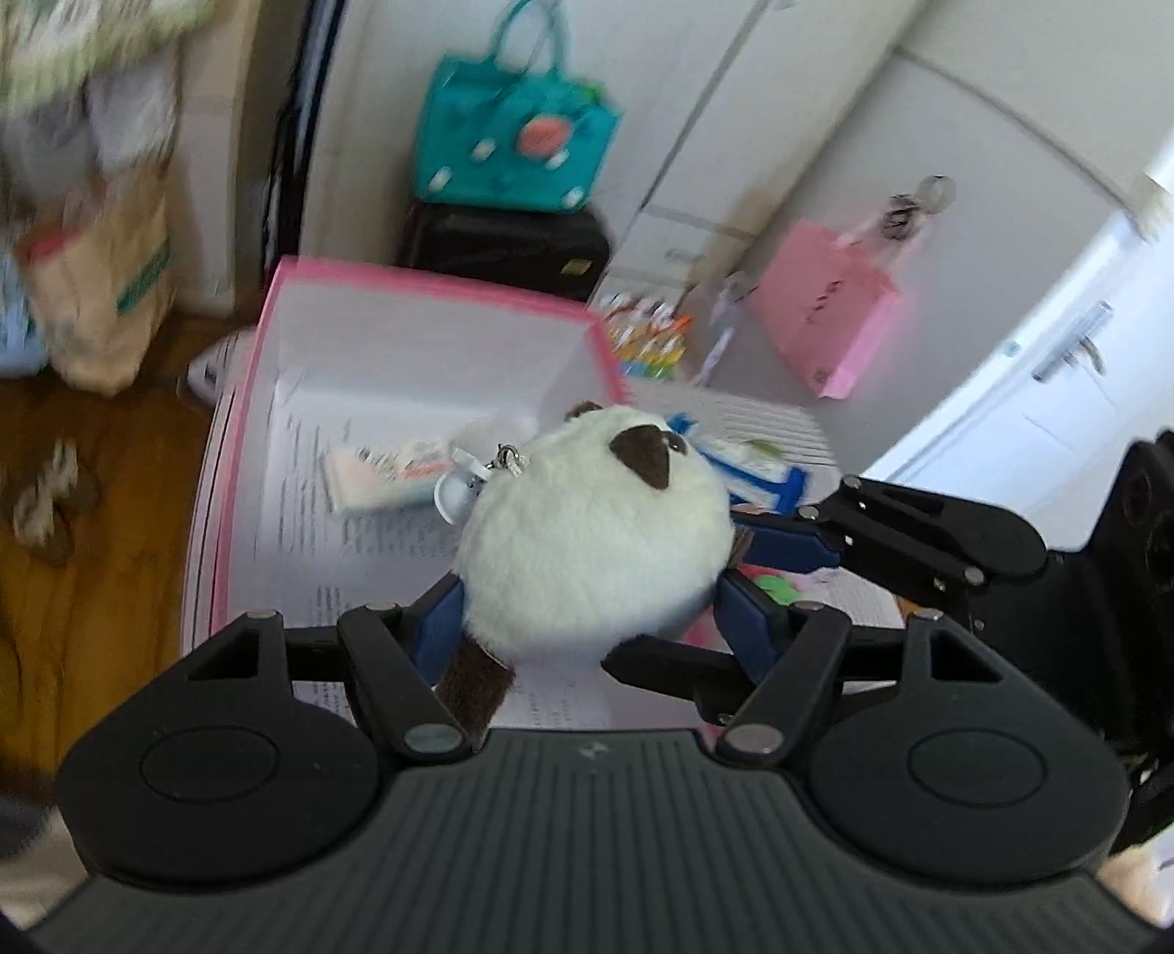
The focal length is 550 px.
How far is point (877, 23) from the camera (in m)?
0.766
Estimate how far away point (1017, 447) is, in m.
0.985
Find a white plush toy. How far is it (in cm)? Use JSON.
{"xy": [593, 544], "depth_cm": 13.5}
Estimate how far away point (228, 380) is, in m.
0.322
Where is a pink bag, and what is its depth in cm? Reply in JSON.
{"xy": [825, 303], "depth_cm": 99.2}
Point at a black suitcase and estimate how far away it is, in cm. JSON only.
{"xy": [560, 256], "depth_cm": 88.6}
